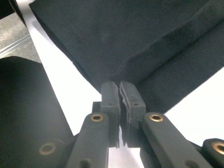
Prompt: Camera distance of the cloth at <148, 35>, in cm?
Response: 17.5 cm.

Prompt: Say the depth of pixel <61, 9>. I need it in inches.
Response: 8.0 in.

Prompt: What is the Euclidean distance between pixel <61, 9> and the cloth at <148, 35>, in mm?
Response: 123 mm.

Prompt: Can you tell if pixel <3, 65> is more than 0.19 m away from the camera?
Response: Yes.

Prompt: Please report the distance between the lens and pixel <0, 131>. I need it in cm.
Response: 18.5 cm.

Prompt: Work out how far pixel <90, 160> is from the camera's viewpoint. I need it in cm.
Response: 4.9 cm.

